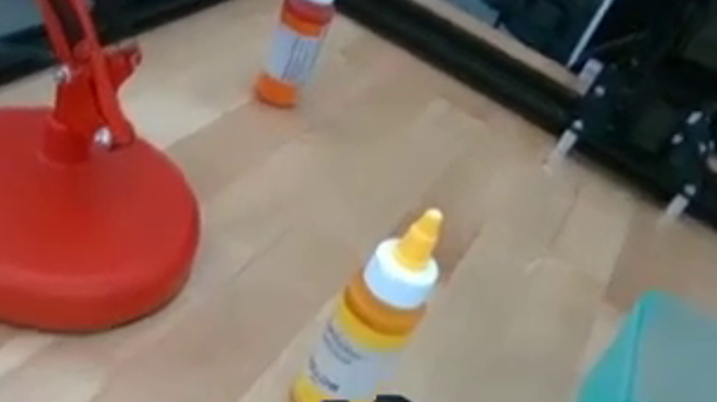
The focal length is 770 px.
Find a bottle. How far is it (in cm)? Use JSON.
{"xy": [382, 306], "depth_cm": 31.4}
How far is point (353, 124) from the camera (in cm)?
58.0
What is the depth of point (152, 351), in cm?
35.7
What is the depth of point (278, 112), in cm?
55.5
